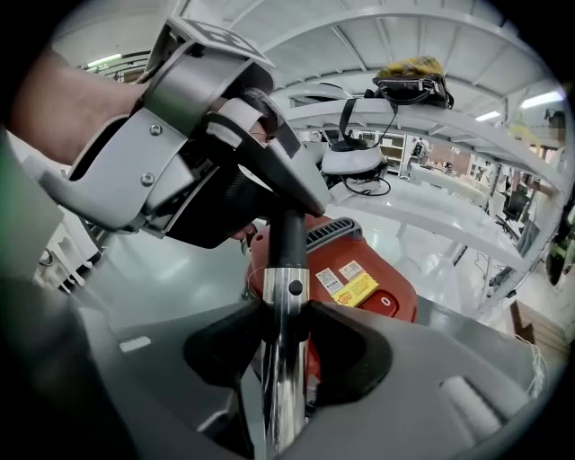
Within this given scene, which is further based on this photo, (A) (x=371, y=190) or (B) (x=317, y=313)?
(A) (x=371, y=190)

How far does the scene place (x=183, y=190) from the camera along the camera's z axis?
65 millimetres

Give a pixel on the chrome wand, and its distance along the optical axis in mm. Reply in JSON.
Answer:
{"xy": [287, 296], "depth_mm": 74}

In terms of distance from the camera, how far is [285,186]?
10.2 cm

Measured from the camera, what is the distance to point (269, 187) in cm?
10.6

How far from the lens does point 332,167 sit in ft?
1.82

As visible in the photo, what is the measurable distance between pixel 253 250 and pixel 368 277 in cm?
16.4

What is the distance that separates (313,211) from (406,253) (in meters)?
1.10

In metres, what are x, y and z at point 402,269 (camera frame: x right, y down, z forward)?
(0.731, 0.223, 0.694)

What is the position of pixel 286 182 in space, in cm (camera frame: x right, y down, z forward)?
(-0.1, -4.0, 10.0)

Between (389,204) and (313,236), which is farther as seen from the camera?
(389,204)

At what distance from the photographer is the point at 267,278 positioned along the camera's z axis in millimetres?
82

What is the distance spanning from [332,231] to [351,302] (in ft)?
0.28

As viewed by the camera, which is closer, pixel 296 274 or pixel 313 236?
pixel 296 274

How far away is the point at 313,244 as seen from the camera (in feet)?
0.47

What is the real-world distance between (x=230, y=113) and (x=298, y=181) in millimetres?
68

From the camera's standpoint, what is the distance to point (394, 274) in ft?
0.49

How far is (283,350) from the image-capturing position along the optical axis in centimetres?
6.4
